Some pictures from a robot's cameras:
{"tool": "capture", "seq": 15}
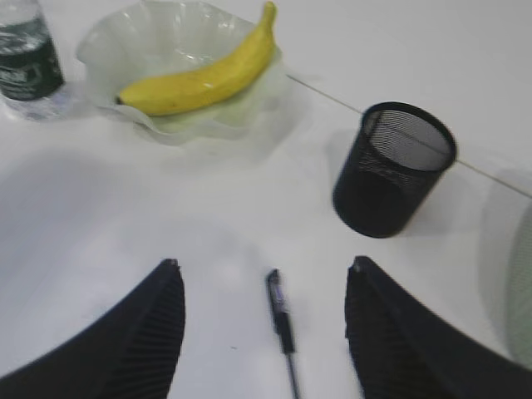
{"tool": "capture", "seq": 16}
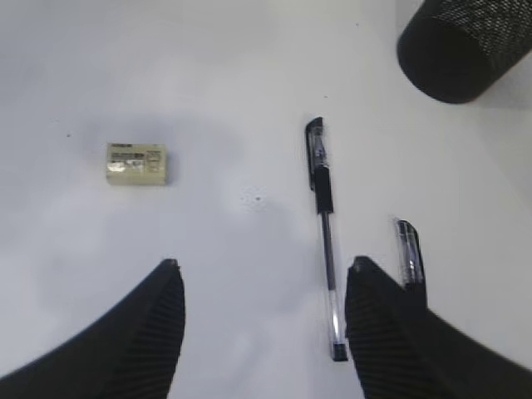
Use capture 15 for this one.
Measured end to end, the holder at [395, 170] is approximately 13 cm.
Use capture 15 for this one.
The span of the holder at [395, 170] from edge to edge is 8 cm.
